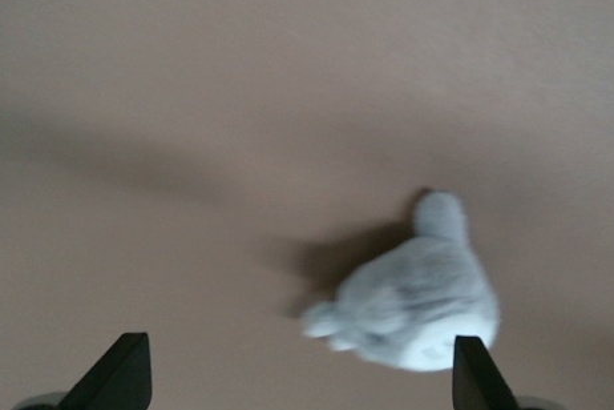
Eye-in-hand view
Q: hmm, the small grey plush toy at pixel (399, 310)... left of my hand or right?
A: Right
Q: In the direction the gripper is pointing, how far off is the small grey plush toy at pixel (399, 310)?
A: 10.4 cm
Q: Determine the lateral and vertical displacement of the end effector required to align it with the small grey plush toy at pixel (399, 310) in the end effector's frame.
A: Right by 4.4 cm, then down by 2.1 cm
